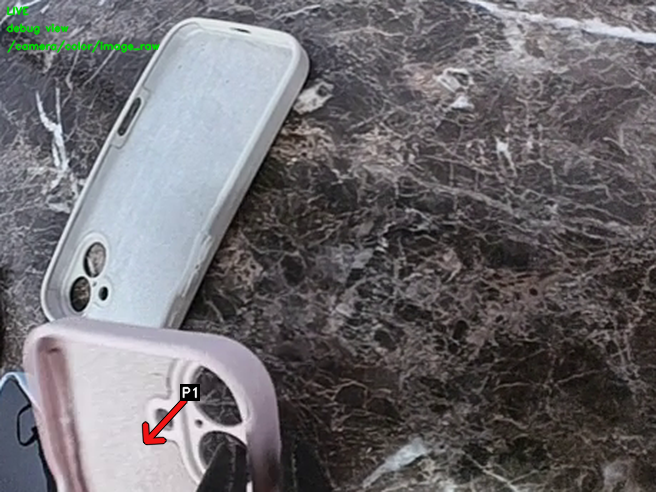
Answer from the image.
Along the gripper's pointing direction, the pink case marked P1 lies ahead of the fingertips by two centimetres.
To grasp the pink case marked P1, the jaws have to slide left.
